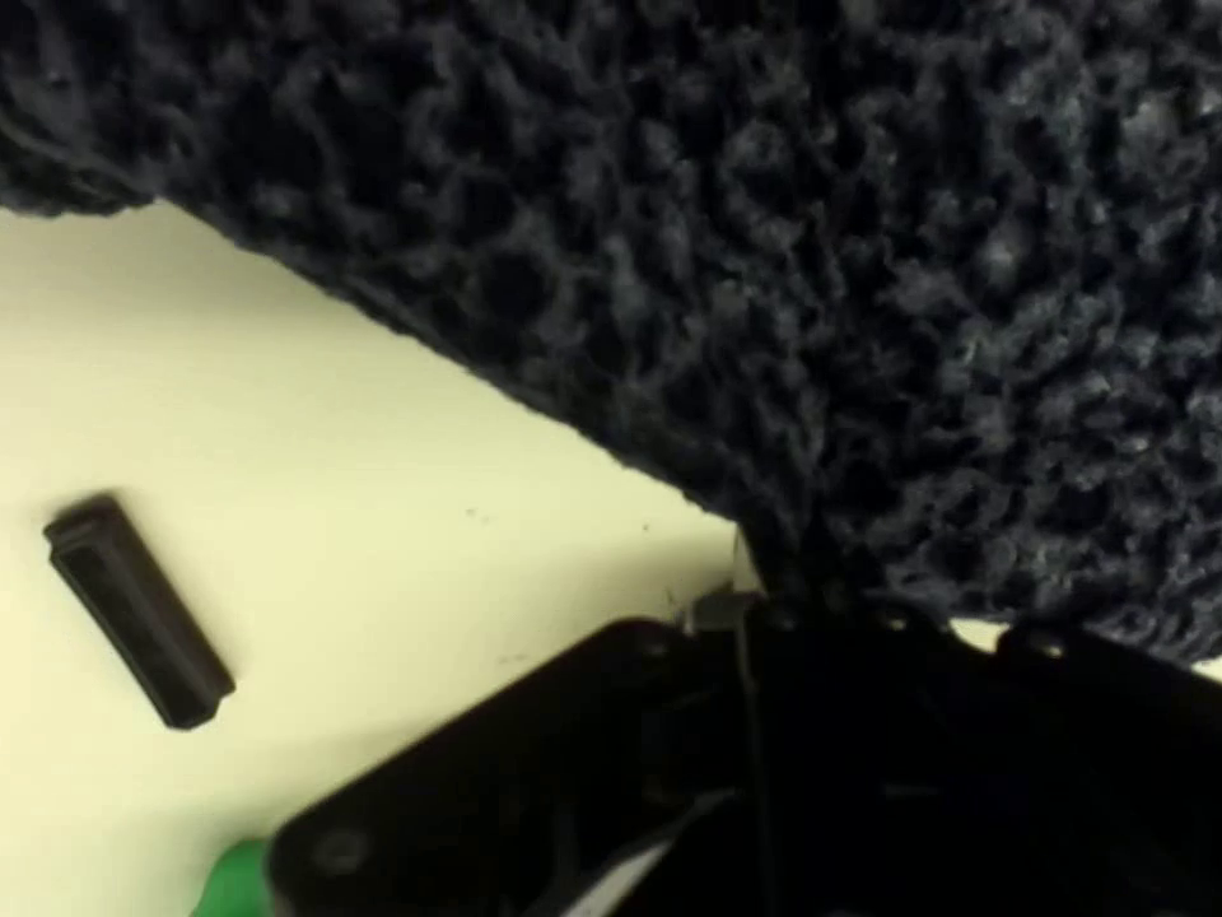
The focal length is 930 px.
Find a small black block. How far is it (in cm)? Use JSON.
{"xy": [141, 611], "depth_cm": 25.7}
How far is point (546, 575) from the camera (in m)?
0.31
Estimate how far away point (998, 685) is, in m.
0.11
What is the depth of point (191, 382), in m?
0.26
